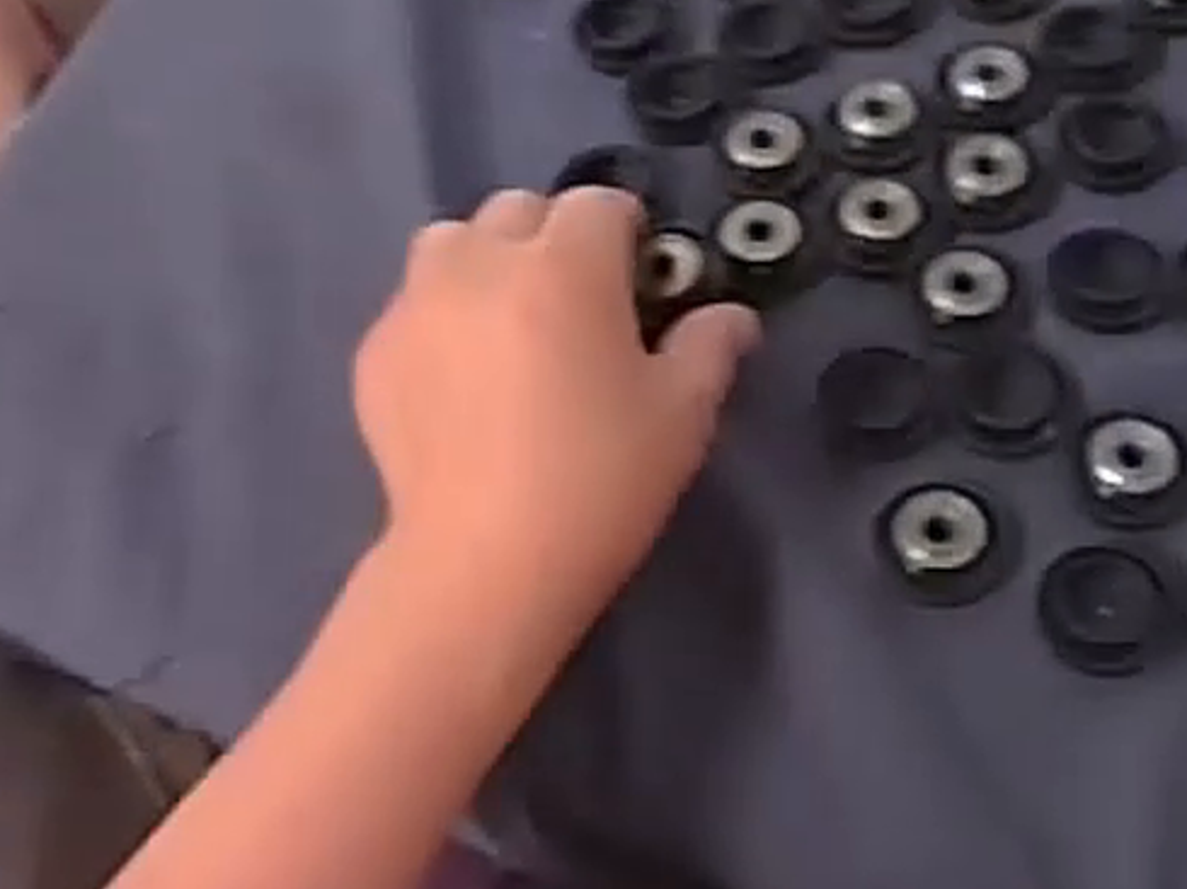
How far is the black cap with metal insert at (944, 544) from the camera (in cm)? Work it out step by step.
Opposite edges: (879, 547), (1010, 547)
True size ≈ 3.3 cm
Apparent size = 1010 − 879 = 131 px
Focal length ≈ 1760 px
Distance = focal length × true size / apparent size = 1760 × 3.3 / 131 = 44.3 cm
